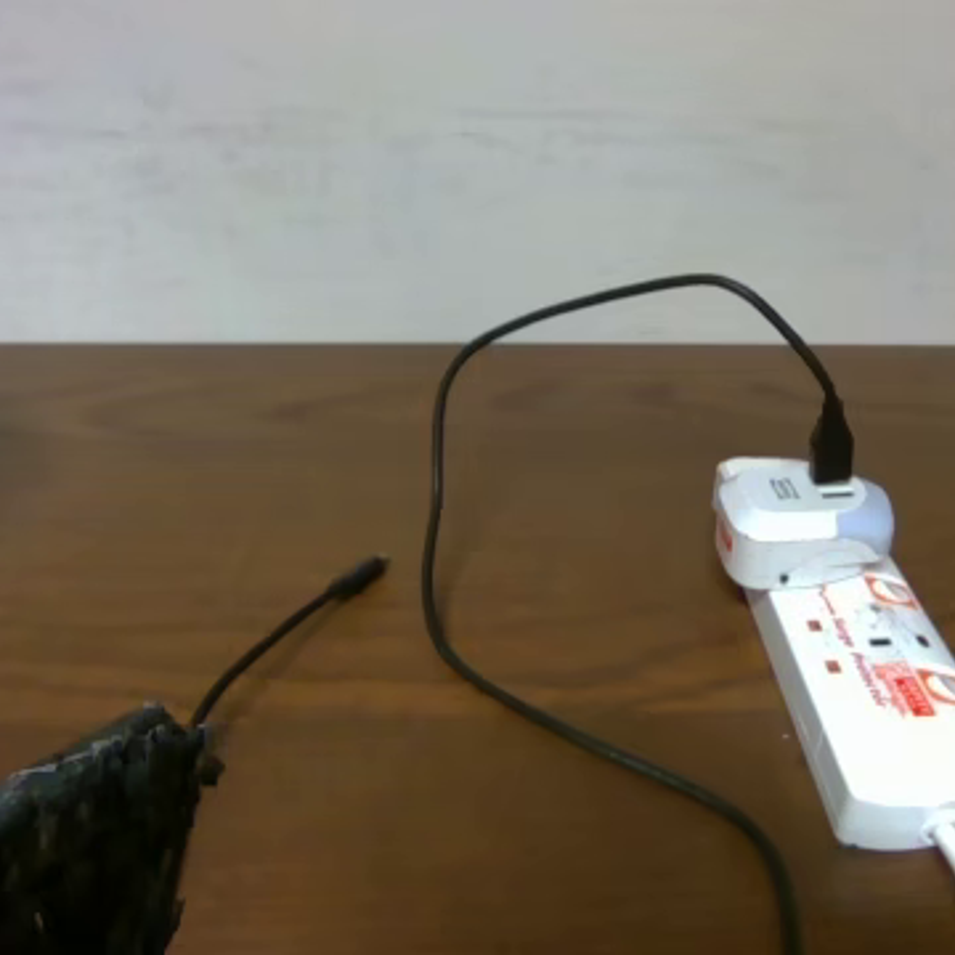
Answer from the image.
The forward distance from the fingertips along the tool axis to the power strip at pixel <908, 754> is 14.1 cm.
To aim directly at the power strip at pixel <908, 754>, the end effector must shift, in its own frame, down.
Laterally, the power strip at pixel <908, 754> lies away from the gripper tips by 9.7 cm right.
